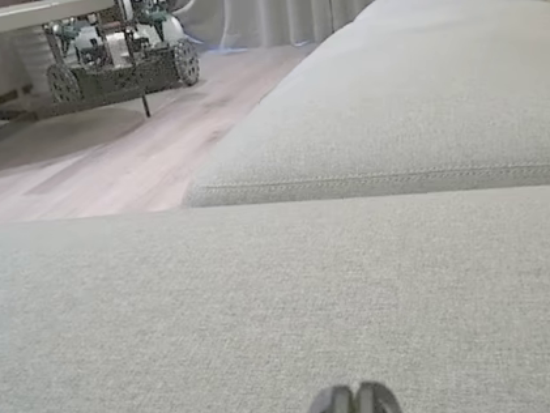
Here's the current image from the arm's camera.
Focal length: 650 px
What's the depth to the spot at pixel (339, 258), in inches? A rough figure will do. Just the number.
16
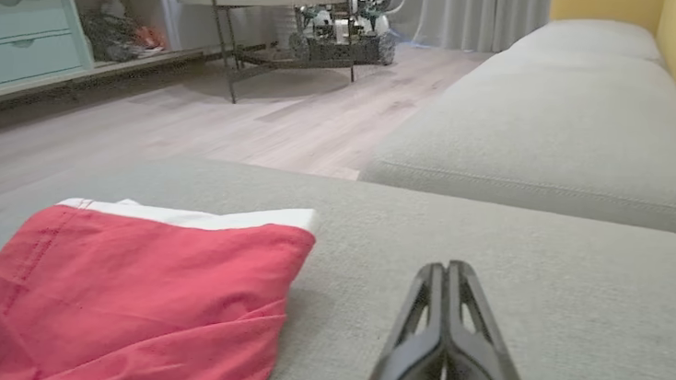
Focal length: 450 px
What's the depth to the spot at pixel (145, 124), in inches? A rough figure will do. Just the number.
81
